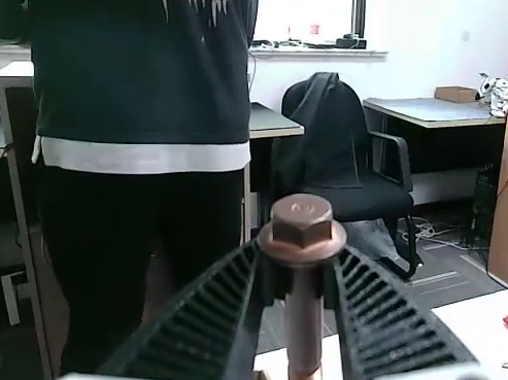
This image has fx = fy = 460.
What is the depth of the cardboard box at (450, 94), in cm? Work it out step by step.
Real span ~ 23.1 cm
Endpoints: (435, 94), (476, 94)
Span in pixels = 476 - 435 = 41 px
Depth = focal length * real span / span in pixels = 460 * 23.1 / 41 = 259.2 cm
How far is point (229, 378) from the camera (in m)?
0.084
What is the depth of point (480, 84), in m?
2.871
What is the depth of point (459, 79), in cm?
280.8
